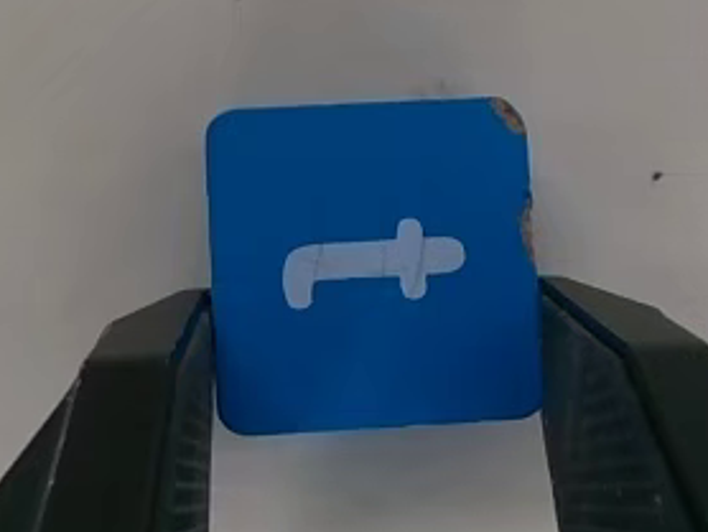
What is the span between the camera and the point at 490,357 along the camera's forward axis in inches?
3.66

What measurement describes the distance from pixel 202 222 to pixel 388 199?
2.3 cm

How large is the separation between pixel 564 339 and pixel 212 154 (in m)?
0.036

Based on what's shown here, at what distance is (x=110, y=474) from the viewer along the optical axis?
6.7 cm

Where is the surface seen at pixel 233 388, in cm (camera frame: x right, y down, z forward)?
(-1.1, 1.1, 9.2)

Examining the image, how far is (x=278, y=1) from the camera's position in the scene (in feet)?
0.349

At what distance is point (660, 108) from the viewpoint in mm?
111

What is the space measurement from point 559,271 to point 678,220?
1.5 cm

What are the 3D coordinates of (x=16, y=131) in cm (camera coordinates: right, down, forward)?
(-3.6, -1.4, 10.5)

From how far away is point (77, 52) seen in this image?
105 millimetres

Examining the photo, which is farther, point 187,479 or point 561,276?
point 561,276

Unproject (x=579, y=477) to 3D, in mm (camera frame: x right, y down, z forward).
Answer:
(19, 18, 86)

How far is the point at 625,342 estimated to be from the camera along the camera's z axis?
7.7 centimetres

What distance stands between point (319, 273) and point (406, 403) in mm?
14

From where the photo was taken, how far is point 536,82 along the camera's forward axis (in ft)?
0.358

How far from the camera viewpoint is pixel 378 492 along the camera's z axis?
94 mm

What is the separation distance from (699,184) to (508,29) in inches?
1.06

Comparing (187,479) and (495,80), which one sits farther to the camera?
(495,80)

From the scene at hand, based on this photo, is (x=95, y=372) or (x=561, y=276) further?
(x=561, y=276)

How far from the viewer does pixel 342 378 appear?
9.2cm
